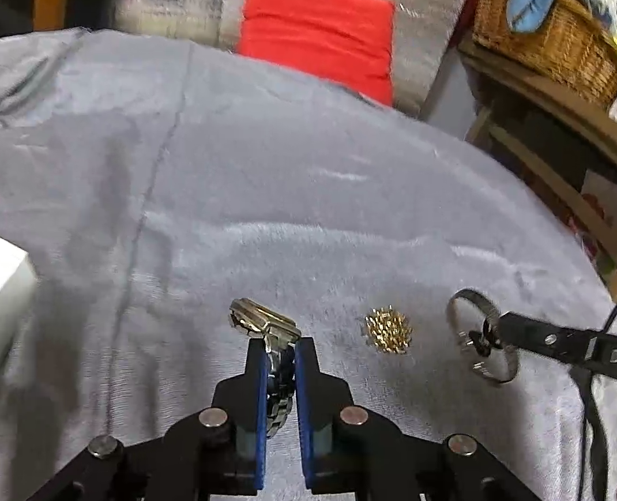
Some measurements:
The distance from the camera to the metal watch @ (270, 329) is 12.9 cm.
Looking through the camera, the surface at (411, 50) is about 91.1 cm away.
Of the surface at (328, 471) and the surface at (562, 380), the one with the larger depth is the surface at (562, 380).
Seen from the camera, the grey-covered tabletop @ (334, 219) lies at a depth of 34.0 cm.
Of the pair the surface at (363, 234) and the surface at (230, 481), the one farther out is the surface at (363, 234).
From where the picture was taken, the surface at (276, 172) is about 38.6 cm away.
